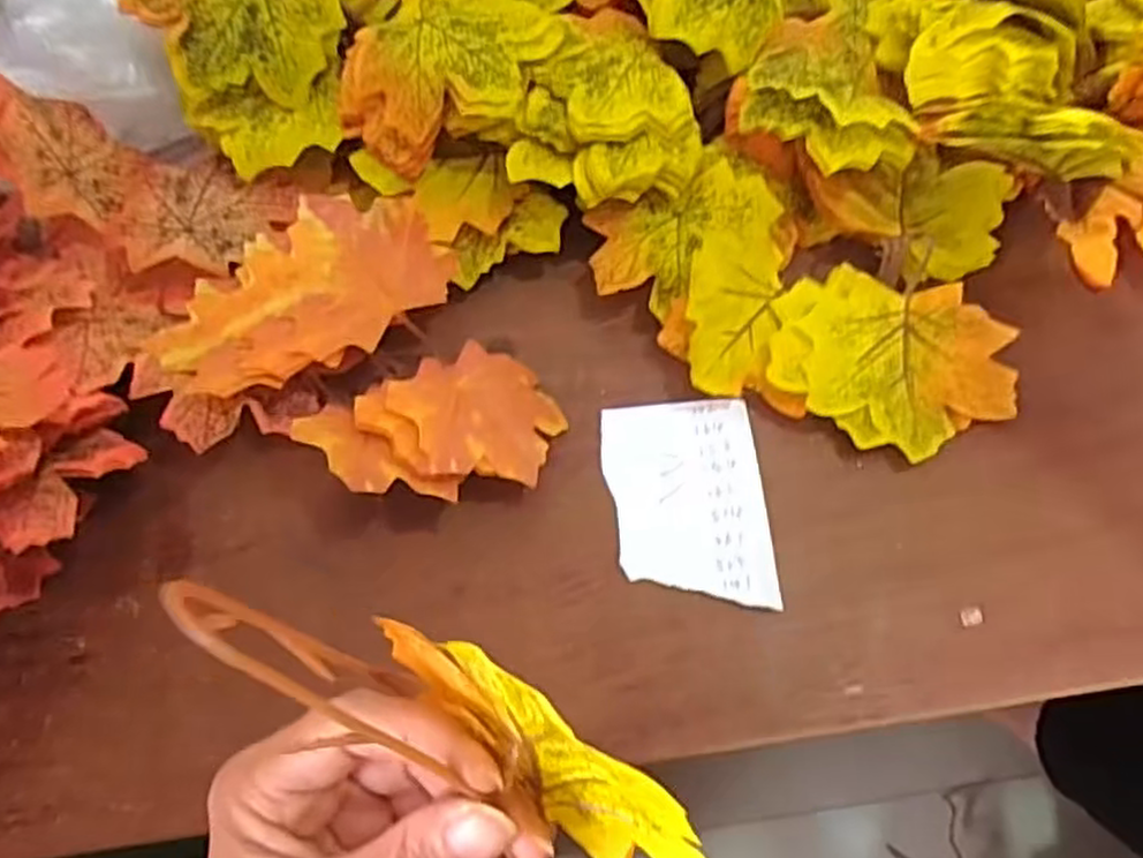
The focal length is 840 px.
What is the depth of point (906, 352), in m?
0.37
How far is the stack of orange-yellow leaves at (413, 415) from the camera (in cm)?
35.9
